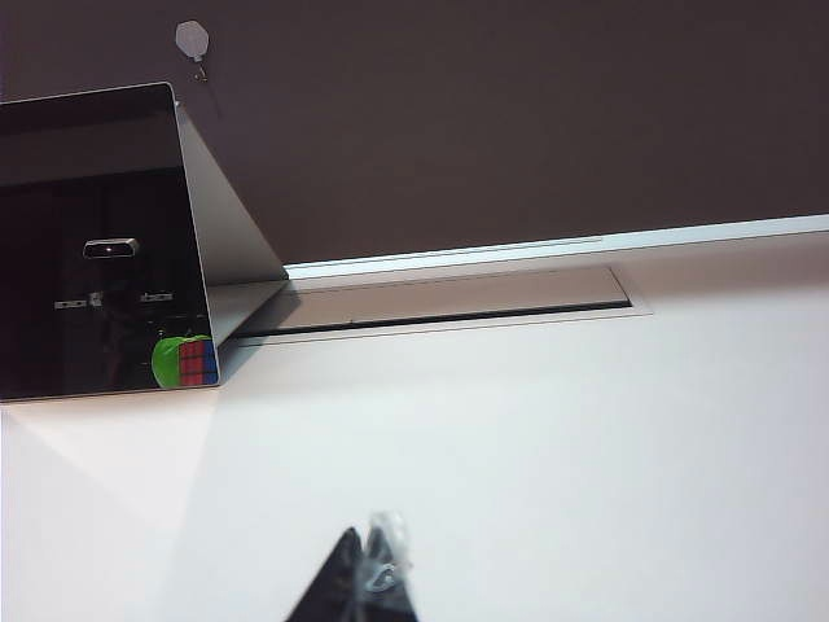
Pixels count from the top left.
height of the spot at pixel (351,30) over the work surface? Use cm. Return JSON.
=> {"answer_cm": 24.3}
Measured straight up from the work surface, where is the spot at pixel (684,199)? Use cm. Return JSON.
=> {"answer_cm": 5.1}
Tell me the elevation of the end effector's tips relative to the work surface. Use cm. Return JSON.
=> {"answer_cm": 16.4}
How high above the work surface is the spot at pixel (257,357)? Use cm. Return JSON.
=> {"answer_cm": 0.0}
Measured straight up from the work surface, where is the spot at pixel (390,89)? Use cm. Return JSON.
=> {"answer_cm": 18.9}
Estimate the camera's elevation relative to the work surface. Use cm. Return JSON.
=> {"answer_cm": 23.7}
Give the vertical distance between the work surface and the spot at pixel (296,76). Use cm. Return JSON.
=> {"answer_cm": 21.0}
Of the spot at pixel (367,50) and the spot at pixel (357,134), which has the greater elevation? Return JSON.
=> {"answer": "spot at pixel (367,50)"}
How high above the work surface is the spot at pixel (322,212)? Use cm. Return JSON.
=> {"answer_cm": 7.6}
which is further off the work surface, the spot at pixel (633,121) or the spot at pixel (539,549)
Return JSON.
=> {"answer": "spot at pixel (633,121)"}
